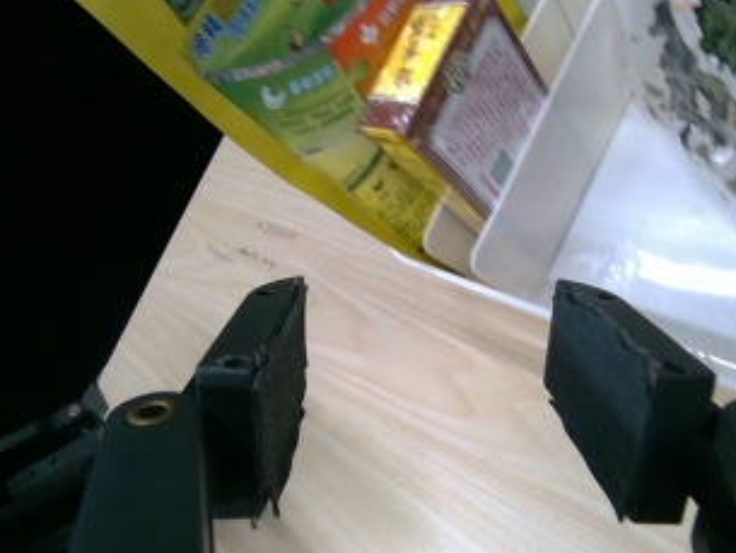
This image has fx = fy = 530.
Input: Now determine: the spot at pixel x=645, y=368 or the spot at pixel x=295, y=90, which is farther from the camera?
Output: the spot at pixel x=295, y=90
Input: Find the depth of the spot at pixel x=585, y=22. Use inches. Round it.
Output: 8 inches
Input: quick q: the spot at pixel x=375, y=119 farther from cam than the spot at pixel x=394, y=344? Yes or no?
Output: no
